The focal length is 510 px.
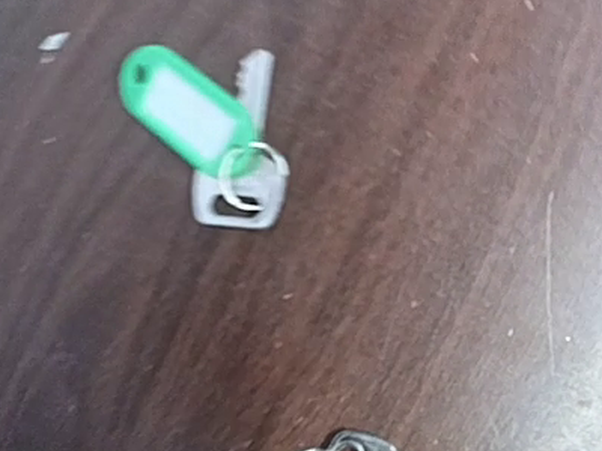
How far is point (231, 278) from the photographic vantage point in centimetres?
13.9

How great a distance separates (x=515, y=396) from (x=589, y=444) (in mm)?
33

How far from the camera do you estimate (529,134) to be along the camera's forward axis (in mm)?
139

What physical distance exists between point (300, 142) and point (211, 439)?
89mm

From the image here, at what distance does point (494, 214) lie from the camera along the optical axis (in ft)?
0.45

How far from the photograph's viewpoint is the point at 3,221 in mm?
143

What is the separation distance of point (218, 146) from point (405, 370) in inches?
3.15

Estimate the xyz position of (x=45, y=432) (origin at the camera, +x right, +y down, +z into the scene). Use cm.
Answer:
(-8.0, 6.5, 13.6)

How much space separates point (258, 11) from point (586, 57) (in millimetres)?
106

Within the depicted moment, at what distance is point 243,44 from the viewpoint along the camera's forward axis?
14.5 cm

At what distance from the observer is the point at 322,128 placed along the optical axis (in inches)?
5.57

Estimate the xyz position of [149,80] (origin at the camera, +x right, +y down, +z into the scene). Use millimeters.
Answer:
(-43, -42, 137)

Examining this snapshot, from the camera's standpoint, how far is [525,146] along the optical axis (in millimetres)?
139

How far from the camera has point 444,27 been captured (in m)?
0.14

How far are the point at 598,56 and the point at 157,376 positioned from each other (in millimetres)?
171

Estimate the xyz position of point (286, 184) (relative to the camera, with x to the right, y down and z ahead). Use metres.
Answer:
(-0.004, -0.011, 0.140)

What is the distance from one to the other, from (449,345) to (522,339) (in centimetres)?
2.3

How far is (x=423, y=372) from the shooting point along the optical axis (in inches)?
5.29
